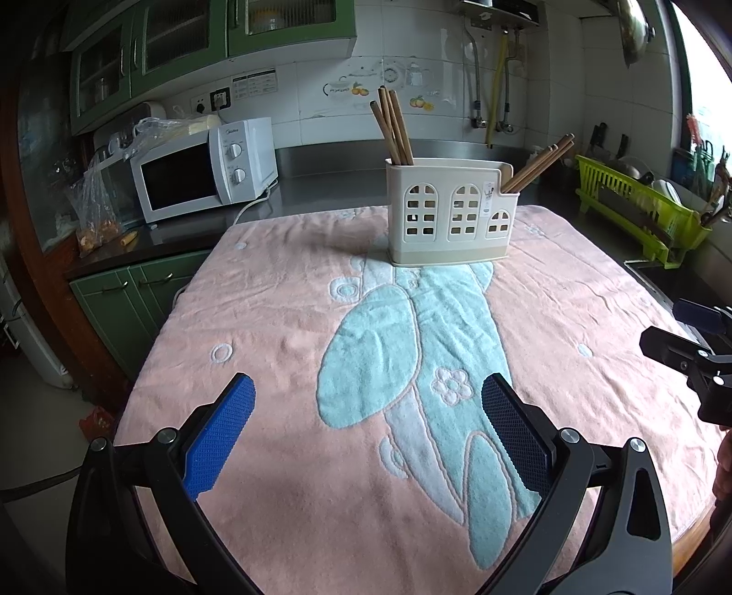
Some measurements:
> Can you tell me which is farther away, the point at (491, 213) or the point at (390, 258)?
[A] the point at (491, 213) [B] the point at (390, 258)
B
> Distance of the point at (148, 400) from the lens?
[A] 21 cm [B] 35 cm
A
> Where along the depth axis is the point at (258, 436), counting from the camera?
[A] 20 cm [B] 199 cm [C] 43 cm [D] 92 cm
A
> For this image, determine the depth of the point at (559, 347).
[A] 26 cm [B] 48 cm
A
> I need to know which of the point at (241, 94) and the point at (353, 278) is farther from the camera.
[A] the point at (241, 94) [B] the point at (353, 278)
A
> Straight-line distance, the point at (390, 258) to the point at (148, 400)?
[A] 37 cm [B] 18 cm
A
